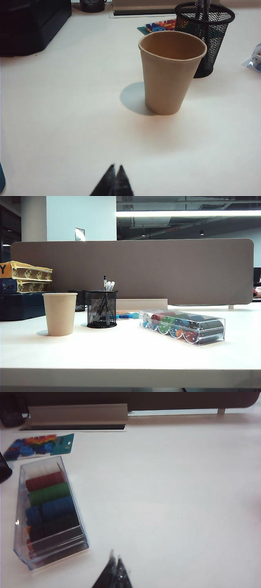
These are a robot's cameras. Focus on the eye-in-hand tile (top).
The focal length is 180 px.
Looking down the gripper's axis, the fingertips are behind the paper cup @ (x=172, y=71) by twelve centimetres.
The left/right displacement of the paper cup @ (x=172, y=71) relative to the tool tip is five centimetres to the right.
